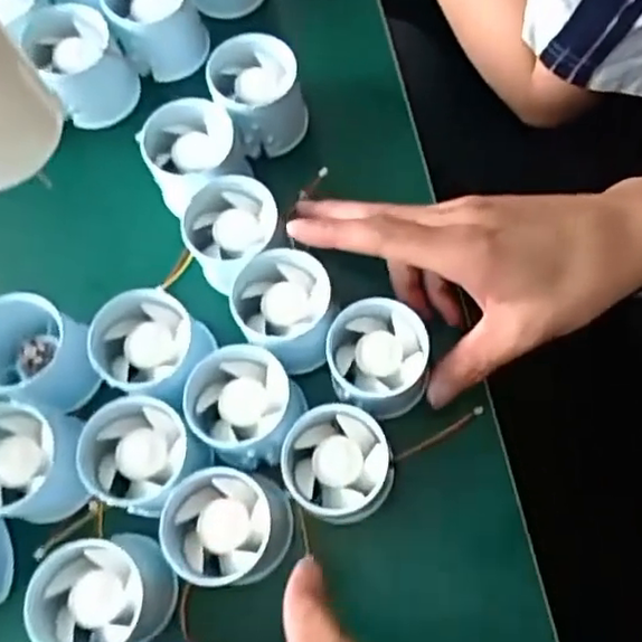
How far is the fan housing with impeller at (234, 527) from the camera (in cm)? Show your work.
Edge pixels: (158, 527), (294, 527)
Physical size ≈ 6.8 cm
Apparent size = 294 − 158 = 136 px
Focal length ≈ 700 px
Distance = focal length × physical size / apparent size = 700 × 6.8 / 136 = 35.0 cm
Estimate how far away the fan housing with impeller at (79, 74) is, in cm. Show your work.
Edge pixels: (42, 7), (119, 122)
Physical size ≈ 8.7 cm
Apparent size = √((119 − 42)² + (122 − 7)²) = 138 px
Distance = focal length × physical size / apparent size = 700 × 8.7 / 138 = 44.1 cm
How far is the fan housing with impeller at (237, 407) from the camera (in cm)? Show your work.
Edge pixels: (188, 377), (277, 463)
Physical size ≈ 6.5 cm
Apparent size = √((277 − 188)² + (463 − 377)²) = 124 px
Distance = focal length × physical size / apparent size = 700 × 6.5 / 124 = 36.7 cm
